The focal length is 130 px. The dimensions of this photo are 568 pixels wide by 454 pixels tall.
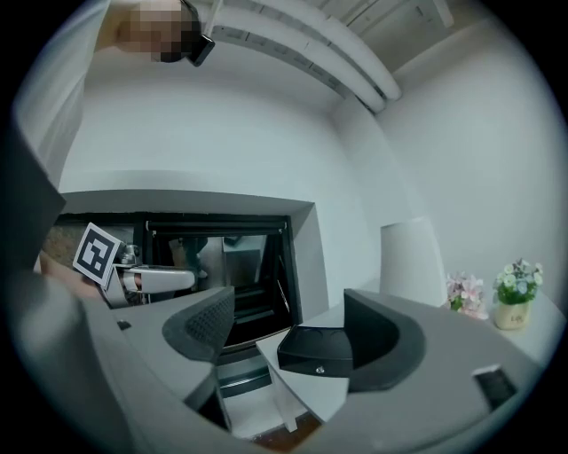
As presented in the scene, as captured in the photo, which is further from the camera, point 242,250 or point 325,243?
point 242,250

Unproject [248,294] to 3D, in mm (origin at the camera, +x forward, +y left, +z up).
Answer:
(1264, 387, -737)

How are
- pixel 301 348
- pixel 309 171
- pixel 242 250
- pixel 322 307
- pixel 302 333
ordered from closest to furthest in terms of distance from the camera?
pixel 301 348
pixel 302 333
pixel 322 307
pixel 309 171
pixel 242 250

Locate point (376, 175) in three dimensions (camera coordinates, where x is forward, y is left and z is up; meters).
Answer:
(0.963, -0.765, 0.415)

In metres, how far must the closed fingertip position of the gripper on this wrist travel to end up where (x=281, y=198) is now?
0.570

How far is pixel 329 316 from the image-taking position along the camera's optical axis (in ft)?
1.791

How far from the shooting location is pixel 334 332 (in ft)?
1.088

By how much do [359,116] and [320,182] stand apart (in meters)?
0.953

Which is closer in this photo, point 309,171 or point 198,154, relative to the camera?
point 198,154

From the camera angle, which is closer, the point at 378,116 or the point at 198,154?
the point at 198,154

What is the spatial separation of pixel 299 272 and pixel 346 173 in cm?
90.6

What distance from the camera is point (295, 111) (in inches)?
37.38

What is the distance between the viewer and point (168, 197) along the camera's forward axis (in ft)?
1.455

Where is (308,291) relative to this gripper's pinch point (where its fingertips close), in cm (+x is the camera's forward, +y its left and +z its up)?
(68.7, -14.9, -37.7)

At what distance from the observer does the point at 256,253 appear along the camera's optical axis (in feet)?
5.375

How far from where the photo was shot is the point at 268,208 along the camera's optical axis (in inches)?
30.78

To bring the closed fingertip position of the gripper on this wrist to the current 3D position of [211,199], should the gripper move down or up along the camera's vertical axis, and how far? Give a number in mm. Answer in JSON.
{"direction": "up", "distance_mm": 165}

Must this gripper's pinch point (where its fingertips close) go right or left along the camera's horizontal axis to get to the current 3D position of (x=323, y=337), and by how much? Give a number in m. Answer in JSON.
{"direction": "right", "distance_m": 0.119}

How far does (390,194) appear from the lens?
0.884m

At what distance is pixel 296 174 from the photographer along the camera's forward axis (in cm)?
74.3

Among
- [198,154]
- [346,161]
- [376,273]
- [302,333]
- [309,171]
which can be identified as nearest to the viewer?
[302,333]

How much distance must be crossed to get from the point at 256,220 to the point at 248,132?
1.750 feet

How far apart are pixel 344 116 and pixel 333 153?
0.616 m

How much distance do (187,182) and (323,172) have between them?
2.648 ft

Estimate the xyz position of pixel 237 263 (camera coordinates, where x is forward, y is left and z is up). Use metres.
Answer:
(1.533, 0.594, -0.484)

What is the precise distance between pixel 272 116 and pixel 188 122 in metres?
0.550

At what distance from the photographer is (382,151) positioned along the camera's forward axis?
0.898 meters
